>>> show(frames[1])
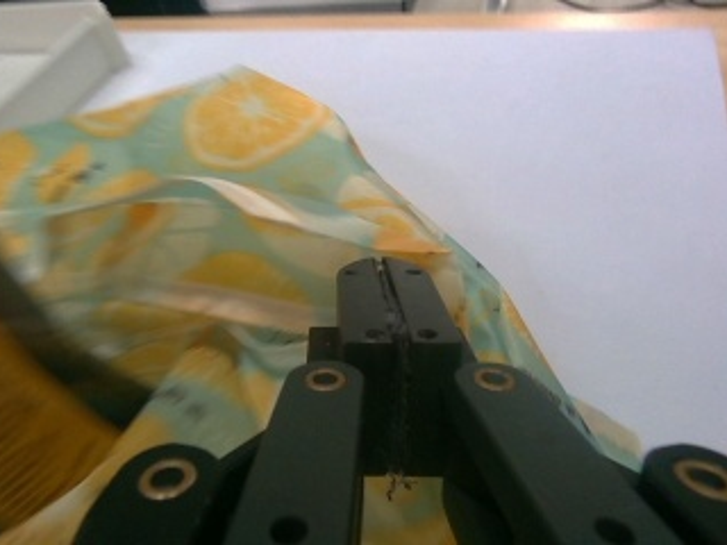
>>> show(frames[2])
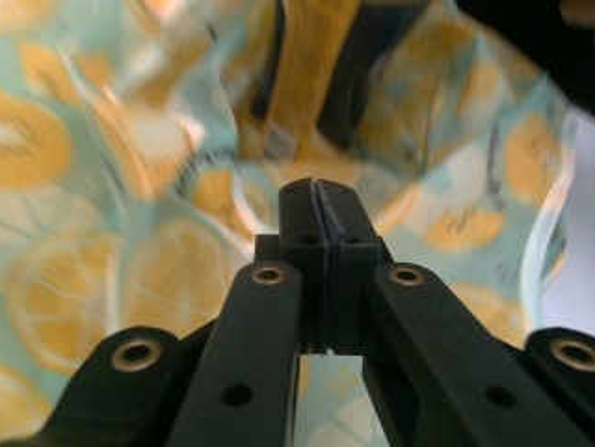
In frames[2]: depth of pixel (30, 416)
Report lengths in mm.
around 126 millimeters
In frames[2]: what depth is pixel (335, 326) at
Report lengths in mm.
around 89 millimeters
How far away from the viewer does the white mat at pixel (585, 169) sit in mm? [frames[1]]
around 232 millimeters
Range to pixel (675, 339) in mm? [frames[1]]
around 181 millimeters
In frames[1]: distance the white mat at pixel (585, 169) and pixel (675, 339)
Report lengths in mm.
around 88 millimeters
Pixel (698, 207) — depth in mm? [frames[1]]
around 214 millimeters
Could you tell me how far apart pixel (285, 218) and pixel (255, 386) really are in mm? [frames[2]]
around 50 millimeters
